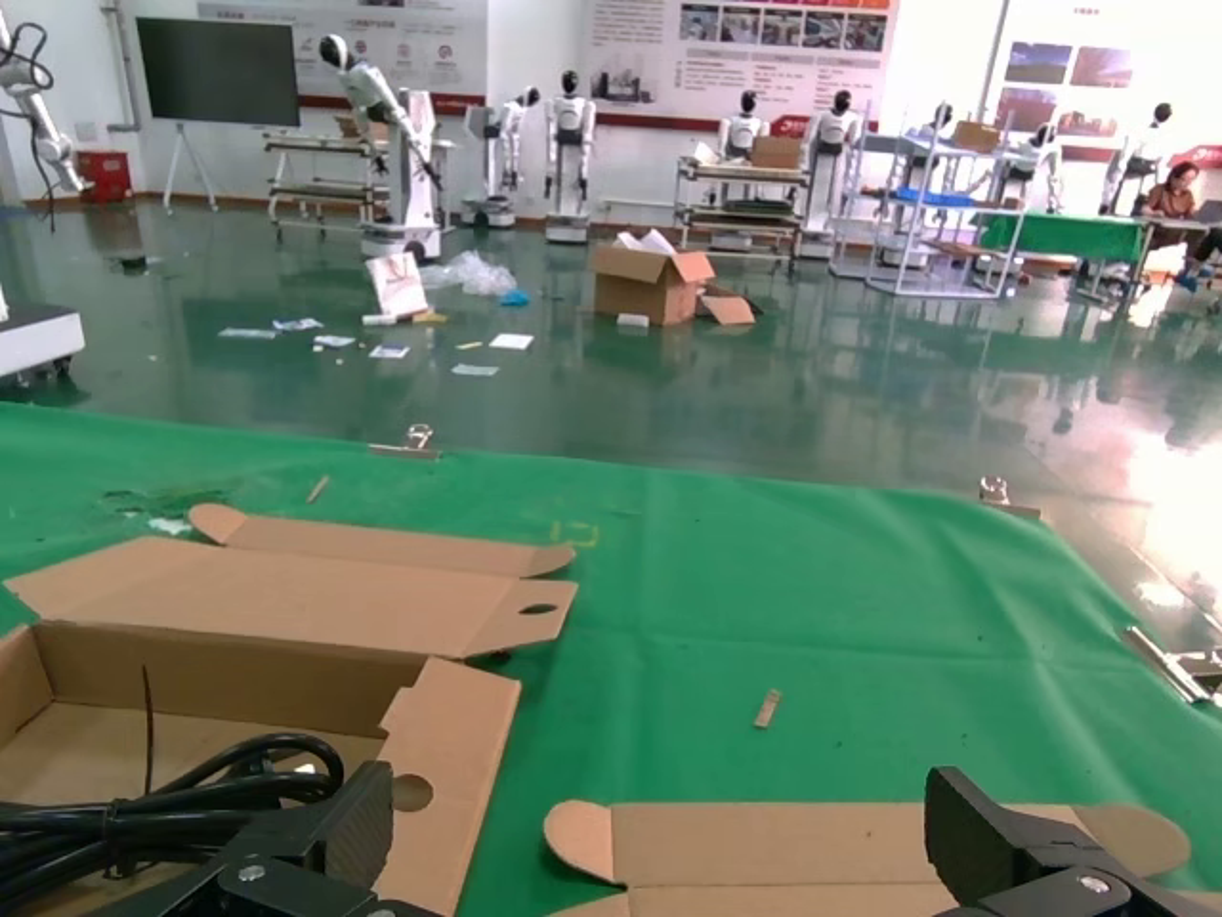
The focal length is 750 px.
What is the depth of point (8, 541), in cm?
55.6
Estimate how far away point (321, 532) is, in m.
0.606
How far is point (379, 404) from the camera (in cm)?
299.9
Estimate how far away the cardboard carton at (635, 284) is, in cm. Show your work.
Actual span ≈ 56.8 cm
Endpoints: (596, 281), (695, 290)
Span in the image = sqrt((695 - 596)^2 + (290 - 281)^2) = 99 px
Depth = focal length * actual span / span in the image = 750 * 56.8 / 99 = 430.3 cm
